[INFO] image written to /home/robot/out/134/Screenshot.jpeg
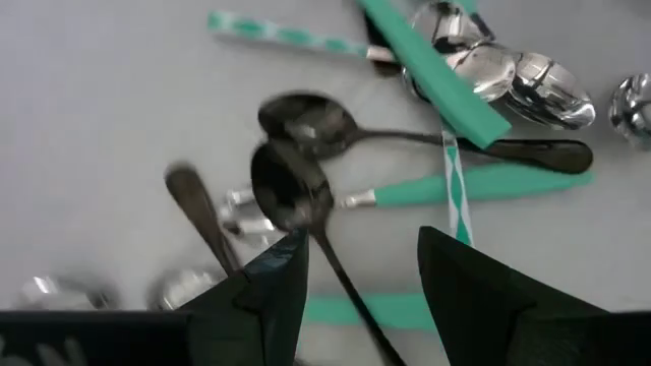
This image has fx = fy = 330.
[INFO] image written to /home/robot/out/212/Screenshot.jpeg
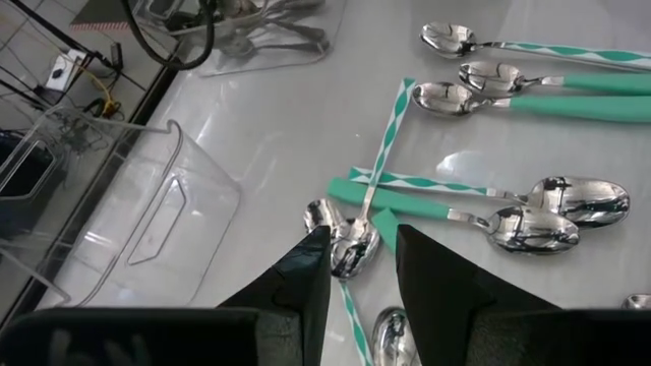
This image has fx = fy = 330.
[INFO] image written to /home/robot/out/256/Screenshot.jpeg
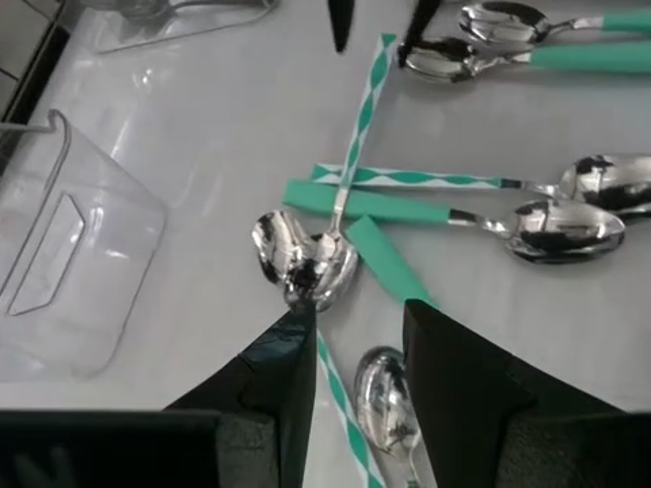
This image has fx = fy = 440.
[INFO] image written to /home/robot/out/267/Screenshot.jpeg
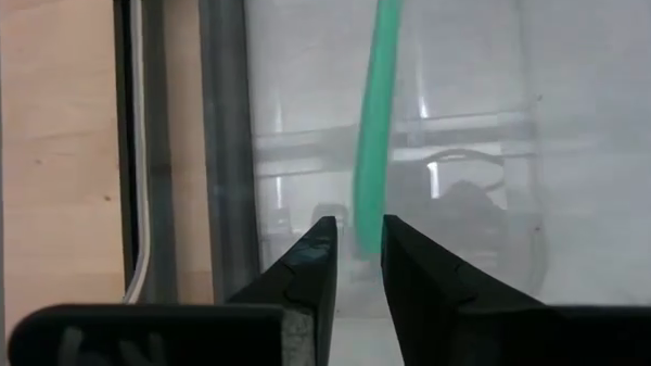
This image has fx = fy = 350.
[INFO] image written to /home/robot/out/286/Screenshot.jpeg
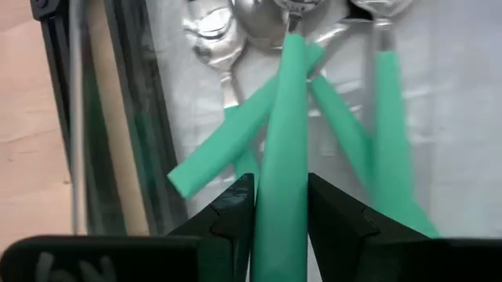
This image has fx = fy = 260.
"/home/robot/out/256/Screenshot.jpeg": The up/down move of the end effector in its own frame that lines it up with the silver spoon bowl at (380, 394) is 98 millimeters down.
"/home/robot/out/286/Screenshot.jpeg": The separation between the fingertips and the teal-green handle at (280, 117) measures 30 millimeters.
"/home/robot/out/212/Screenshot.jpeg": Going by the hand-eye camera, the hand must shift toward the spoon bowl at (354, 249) down.
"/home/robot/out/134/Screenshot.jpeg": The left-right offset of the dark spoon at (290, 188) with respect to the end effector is 30 millimeters left.
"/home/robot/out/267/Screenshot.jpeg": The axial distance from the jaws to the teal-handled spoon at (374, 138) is 88 millimeters.
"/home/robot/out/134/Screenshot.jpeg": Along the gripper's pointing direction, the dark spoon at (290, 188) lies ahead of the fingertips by 64 millimeters.
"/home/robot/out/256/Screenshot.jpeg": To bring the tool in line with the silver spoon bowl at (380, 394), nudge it right.
